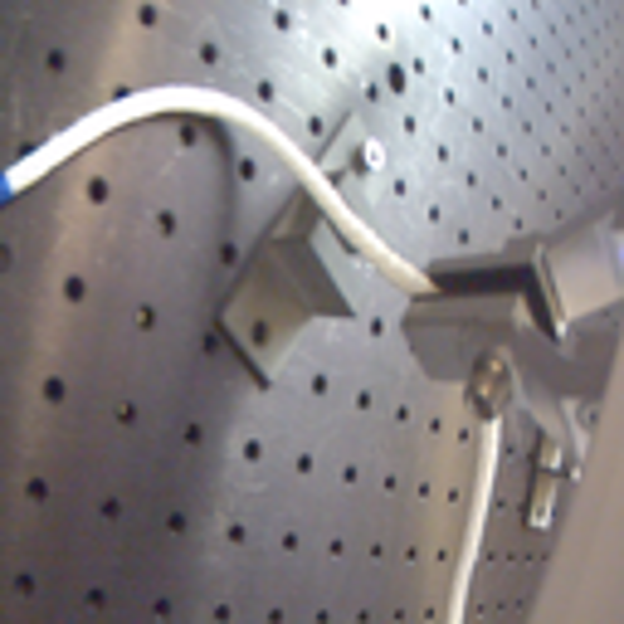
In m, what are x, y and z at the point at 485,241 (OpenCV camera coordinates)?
(0.092, -0.031, 0.269)

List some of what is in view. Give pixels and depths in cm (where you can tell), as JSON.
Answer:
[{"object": "cable", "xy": [231, 104]}, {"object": "fixture", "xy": [290, 290], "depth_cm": 19.1}]

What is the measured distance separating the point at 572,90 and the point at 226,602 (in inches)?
13.43

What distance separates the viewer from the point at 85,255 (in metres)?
0.15

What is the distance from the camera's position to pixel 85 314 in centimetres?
15.0

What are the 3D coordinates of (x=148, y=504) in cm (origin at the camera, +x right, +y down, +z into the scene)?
(-5.7, 4.8, 16.4)

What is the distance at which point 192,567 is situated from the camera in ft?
0.57

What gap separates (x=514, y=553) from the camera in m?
0.30

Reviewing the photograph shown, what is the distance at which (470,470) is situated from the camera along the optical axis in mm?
267

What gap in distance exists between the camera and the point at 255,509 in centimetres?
18.9

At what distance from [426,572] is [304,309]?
13.1 centimetres

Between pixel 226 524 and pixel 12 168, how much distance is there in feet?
0.39

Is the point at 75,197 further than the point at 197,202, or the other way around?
the point at 197,202

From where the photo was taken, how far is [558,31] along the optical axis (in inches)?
12.61

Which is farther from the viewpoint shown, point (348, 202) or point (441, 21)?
point (441, 21)

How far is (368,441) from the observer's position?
0.22 m

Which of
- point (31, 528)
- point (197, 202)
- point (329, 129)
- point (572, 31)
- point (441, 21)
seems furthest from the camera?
point (572, 31)

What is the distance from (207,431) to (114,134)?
0.272ft
